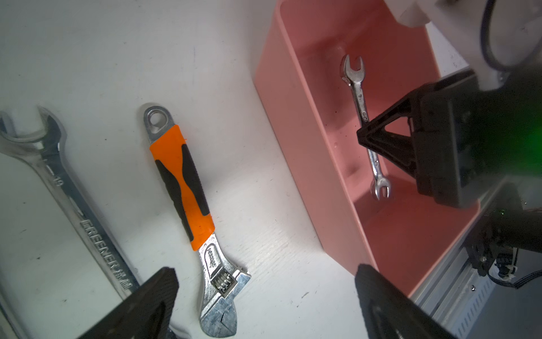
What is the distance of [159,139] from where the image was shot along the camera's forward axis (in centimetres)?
15.8

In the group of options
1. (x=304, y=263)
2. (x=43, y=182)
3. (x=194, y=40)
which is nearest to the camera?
(x=43, y=182)

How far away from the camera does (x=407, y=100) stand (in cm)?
15.5

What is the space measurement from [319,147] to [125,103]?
0.537 feet

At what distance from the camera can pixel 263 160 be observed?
0.666 feet

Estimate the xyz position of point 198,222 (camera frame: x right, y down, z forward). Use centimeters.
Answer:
(-6.0, 4.5, 16.4)

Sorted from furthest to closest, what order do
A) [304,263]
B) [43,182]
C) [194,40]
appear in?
[304,263]
[194,40]
[43,182]

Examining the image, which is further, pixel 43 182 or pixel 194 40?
pixel 194 40

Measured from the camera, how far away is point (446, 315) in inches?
11.76

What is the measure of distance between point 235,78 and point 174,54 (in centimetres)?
5.8

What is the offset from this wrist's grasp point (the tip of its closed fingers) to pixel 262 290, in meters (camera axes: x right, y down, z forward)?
(-0.006, 0.069, 0.101)

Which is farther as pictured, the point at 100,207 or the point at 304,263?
the point at 304,263

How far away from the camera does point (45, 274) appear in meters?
0.137

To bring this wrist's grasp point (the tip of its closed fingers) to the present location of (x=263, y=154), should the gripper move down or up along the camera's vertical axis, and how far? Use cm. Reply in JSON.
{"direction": "up", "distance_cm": 6.3}

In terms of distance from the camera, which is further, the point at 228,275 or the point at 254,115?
the point at 254,115

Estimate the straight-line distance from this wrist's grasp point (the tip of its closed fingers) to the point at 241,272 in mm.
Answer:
94

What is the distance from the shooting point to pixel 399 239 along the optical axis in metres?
0.207

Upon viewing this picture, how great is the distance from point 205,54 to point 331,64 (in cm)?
15.1

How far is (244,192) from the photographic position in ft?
0.636

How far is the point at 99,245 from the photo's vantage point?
14.7 centimetres

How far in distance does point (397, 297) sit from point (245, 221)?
14.1cm

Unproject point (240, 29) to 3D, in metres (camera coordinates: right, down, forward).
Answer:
(-0.029, -0.136, 0.201)

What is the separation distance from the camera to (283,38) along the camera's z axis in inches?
4.88

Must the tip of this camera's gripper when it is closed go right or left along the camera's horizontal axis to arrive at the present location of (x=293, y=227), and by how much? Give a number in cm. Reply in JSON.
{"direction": "right", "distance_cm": 2.8}

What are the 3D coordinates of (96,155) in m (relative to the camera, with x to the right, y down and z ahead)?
(-0.137, -0.009, 0.152)

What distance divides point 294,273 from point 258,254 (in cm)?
4.8

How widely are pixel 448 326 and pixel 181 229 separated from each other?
42.3cm
